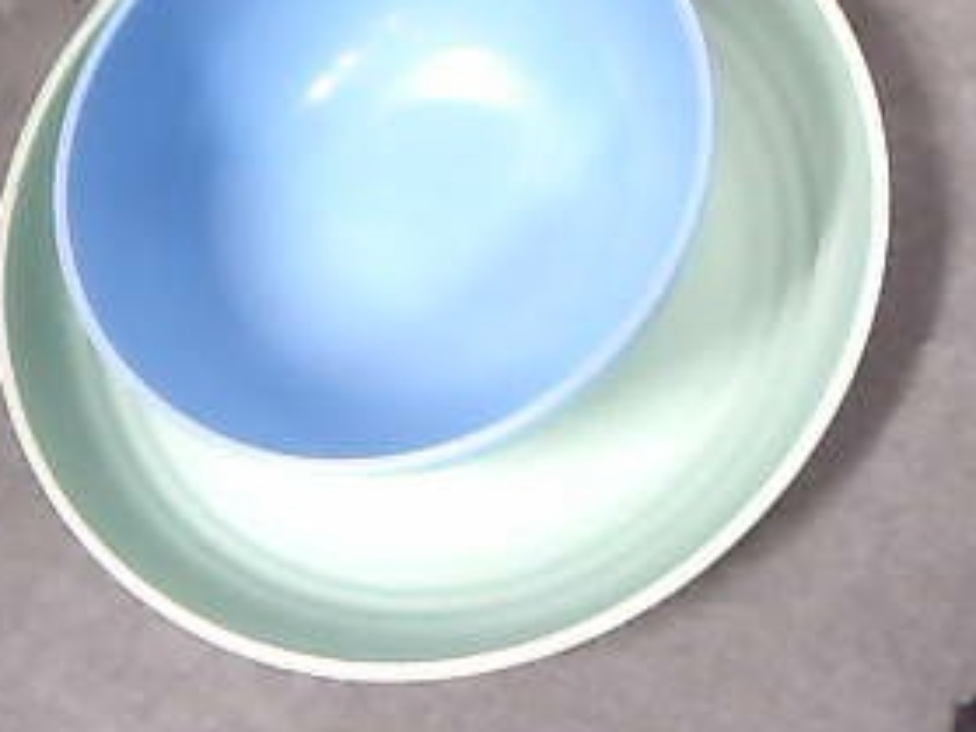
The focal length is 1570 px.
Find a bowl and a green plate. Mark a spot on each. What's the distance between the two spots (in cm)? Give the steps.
Bowl: at (390, 131), depth ≈ 37.9 cm
Green plate: at (365, 572), depth ≈ 34.6 cm
Offset across the image ≈ 10.2 cm
Depth offset = 37.9 − 34.6 = 3.3 cm
Total distance = √(offset across the image² + depth offset²) = √(10.2² + 3.3²) = 10.7 cm
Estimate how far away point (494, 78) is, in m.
0.38
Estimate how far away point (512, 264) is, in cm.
35.5
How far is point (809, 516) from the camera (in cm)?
32.7
